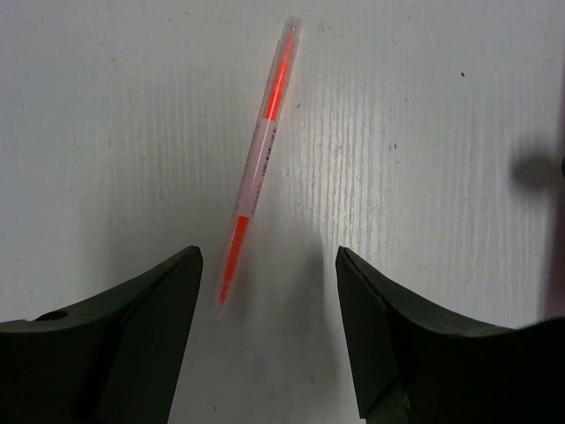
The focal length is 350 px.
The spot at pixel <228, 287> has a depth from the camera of 0.176 m.
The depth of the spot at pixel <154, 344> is 0.096 m.
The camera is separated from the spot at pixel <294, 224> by 0.176 m.
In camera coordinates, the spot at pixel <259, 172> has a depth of 0.175 m.
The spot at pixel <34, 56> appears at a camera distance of 0.170 m.
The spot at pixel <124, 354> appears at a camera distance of 0.078 m.
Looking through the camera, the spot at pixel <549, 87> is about 0.178 m away.
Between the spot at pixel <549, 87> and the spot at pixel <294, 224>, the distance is 0.151 m.
